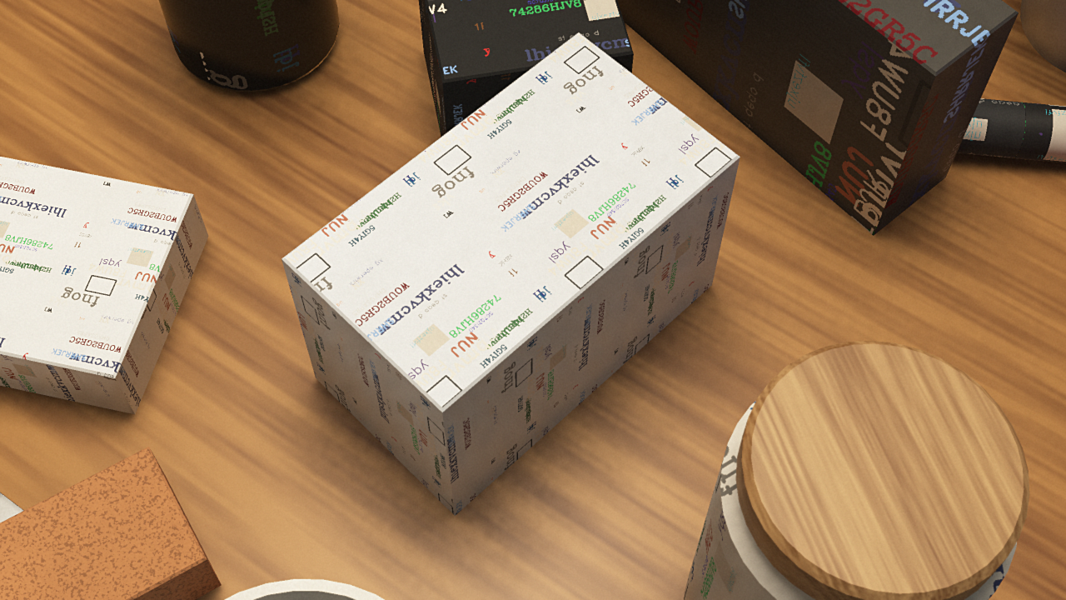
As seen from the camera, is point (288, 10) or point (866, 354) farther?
point (288, 10)

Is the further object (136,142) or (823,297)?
(136,142)

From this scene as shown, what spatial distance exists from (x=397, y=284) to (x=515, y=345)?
1.58 inches

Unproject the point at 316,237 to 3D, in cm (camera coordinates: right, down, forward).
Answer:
(-6.5, -1.9, 41.8)

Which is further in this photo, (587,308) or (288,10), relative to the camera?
(288,10)

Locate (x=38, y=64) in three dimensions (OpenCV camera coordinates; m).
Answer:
(-0.195, -0.093, 0.553)

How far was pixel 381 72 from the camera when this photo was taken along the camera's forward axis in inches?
21.70

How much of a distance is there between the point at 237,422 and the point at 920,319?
24.1cm

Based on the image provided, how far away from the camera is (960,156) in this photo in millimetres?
531

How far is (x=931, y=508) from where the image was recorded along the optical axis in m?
0.33

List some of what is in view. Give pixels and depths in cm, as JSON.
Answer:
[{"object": "box", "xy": [512, 267], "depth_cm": 41.3}, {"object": "jar", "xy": [864, 485], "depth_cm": 32.9}]

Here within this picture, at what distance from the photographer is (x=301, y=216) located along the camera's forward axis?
0.52 metres

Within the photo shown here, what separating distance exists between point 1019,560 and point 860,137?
0.15 metres

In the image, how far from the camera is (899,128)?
46.3cm

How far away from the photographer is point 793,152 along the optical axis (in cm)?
52.2

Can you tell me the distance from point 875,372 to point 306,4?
0.27 meters

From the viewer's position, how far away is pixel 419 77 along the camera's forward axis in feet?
1.80

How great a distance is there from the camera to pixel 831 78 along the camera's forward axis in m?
0.48
